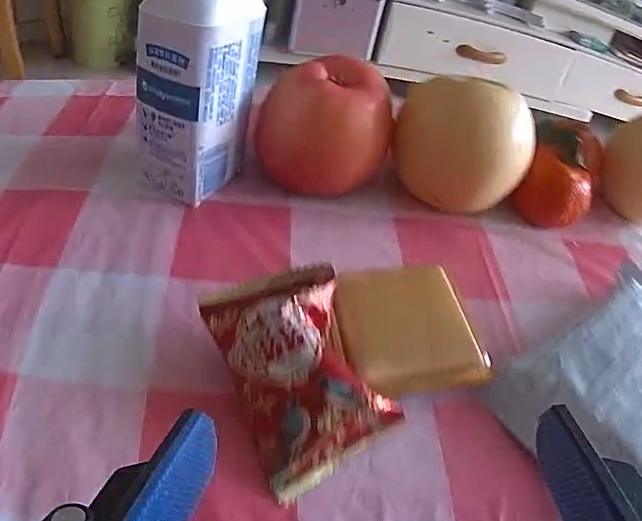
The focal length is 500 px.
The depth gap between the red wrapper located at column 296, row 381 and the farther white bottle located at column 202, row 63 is 3.3 cm.
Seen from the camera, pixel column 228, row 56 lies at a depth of 20.4 cm.
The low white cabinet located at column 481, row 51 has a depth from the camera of 122.1 cm.
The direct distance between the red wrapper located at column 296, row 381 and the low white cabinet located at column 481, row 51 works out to 129.2 cm.
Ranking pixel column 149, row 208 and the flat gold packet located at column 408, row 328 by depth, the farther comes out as pixel column 149, row 208.
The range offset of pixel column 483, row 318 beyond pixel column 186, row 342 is 3.3 cm.
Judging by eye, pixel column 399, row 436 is 17.8 cm from the camera.
